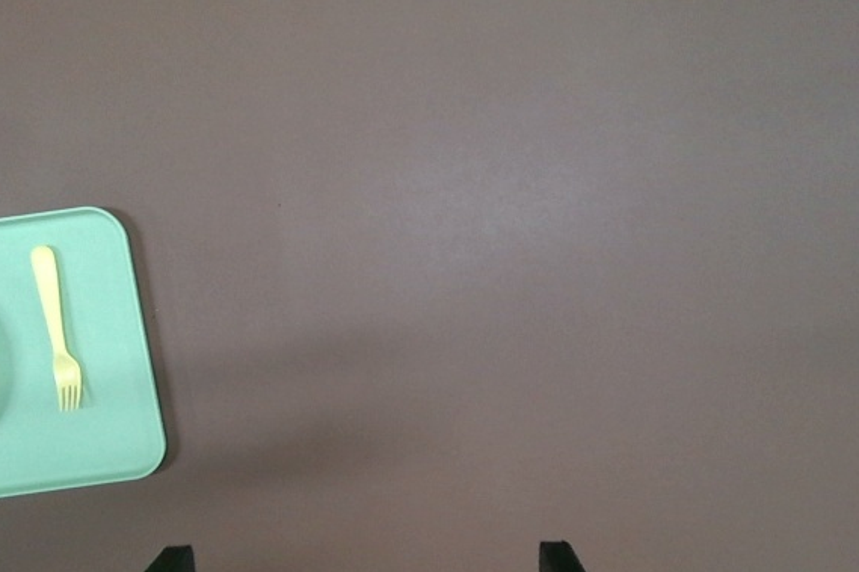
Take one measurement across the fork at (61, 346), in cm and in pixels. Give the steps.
Real size ≈ 15.9 cm
Endpoints: (42, 244), (73, 407)
Apparent size = √((73 − 42)² + (407 − 244)²) = 166 px
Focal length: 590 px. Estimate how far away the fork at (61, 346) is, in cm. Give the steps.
Distance = focal length × real size ÷ apparent size = 590 × 15.9 ÷ 166 = 56.5 cm
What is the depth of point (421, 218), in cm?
55.4
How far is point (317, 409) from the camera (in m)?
0.576
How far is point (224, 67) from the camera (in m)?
0.535
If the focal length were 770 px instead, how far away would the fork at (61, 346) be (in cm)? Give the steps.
Distance = focal length × real size ÷ apparent size = 770 × 15.9 ÷ 166 = 73.8 cm
